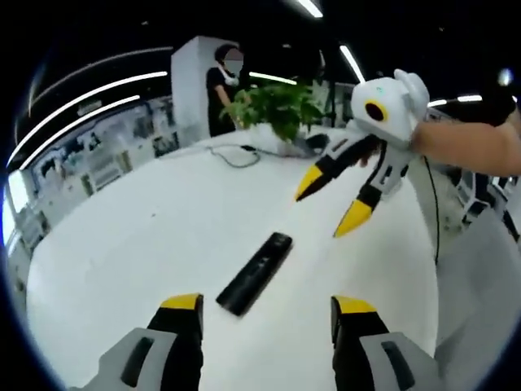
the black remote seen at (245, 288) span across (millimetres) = 38
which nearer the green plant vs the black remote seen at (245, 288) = black remote
